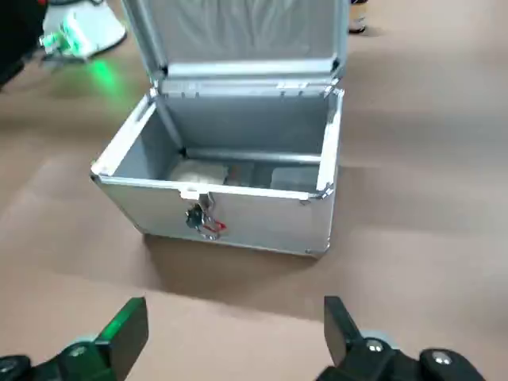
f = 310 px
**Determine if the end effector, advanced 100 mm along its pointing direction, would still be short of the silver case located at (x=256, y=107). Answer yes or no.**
Yes

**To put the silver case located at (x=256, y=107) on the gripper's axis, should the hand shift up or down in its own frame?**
Up

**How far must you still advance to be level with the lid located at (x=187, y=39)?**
25.1 cm

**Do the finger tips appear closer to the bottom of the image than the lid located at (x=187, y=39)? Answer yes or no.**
Yes

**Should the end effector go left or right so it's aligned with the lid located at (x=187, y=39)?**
Left

